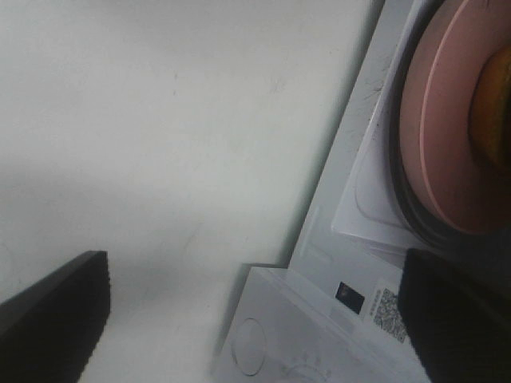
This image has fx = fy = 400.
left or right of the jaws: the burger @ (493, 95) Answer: right
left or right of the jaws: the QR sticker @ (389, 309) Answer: right
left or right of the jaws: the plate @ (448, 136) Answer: right
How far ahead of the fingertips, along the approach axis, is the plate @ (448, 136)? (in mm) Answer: 200 mm
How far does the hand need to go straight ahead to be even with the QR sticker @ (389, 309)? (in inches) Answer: 2.4 in
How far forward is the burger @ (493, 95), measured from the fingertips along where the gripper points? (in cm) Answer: 20.3 cm
